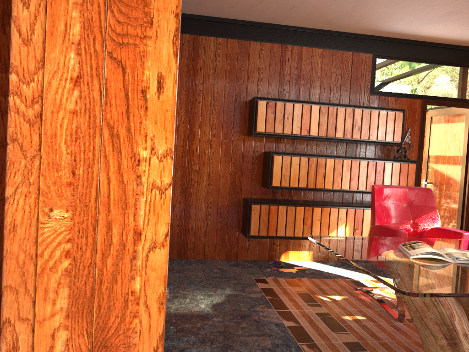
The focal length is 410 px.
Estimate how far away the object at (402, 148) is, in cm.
449.2
